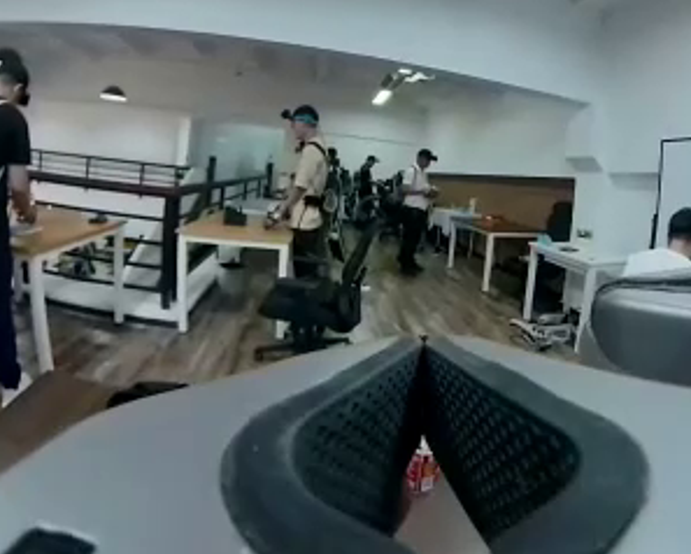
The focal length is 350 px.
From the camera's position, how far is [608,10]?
81.69 inches

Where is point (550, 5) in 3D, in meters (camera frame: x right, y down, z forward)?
(1.803, -2.362, 2.150)

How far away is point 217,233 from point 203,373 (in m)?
0.93

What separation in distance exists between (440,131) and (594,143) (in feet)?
9.19

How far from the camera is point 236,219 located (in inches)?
110.79

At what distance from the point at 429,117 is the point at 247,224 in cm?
352.4

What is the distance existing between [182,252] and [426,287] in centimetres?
266.4

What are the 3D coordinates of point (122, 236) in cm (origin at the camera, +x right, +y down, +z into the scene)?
(-156.4, -20.2, 236.9)

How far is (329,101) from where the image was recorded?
467.9 cm

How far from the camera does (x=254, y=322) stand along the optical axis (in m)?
2.94

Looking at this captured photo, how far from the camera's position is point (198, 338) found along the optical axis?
2578mm

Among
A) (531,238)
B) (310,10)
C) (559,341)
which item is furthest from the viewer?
(531,238)

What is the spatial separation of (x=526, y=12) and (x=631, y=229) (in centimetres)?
218.6

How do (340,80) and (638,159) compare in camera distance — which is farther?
(340,80)

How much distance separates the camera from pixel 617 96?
227.5 centimetres

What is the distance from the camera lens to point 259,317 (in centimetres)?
302.9

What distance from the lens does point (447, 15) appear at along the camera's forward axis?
215.6 centimetres

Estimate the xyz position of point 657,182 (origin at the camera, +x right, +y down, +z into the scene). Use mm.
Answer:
(2513, -605, 2104)

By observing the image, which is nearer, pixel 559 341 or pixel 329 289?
pixel 329 289

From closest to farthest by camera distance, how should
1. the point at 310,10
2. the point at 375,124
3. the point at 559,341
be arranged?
the point at 310,10 < the point at 559,341 < the point at 375,124

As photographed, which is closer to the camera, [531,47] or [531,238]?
[531,47]

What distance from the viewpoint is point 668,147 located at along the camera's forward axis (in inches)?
69.68

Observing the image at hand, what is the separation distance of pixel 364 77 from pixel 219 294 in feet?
11.90
